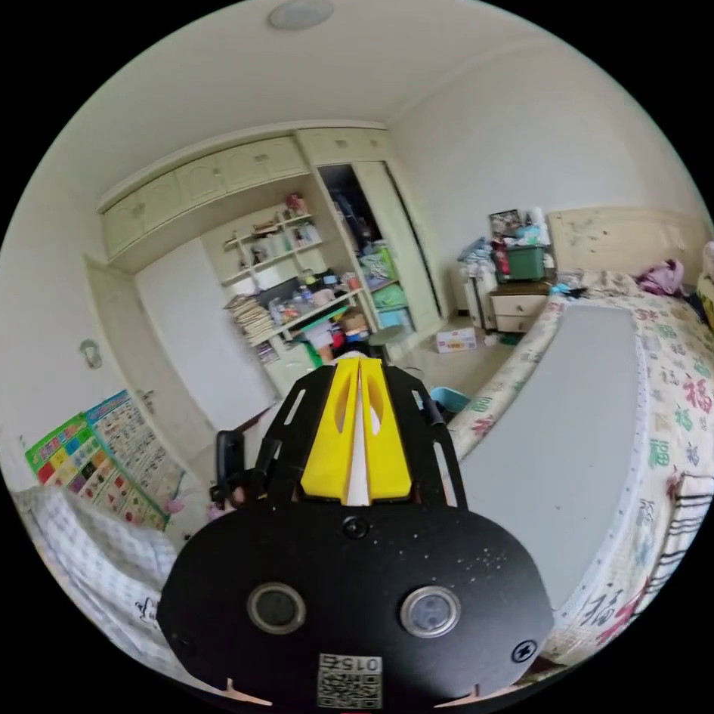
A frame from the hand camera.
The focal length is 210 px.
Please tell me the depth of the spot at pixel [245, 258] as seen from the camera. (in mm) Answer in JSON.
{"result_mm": 2223}
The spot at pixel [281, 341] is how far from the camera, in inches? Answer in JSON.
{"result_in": 82.9}
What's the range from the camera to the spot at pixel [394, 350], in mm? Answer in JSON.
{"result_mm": 2629}
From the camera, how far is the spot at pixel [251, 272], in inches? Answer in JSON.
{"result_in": 89.7}
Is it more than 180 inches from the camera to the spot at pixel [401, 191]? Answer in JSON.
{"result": false}
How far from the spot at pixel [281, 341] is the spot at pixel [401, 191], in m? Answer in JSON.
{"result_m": 2.488}
